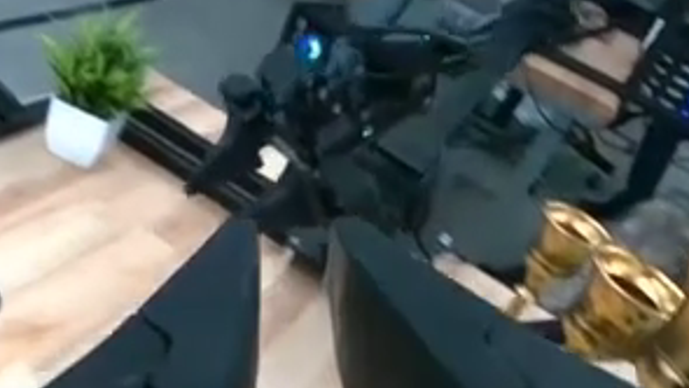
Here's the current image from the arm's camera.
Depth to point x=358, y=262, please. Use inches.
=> About 3.6 in.
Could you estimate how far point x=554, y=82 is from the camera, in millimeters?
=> Approximately 2046 mm.
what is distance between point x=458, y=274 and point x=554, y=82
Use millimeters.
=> That's roughly 1212 mm.
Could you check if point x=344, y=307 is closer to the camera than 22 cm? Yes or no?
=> yes
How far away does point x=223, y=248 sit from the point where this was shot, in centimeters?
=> That's 9.3 cm.
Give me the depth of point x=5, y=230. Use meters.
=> About 0.683 m.
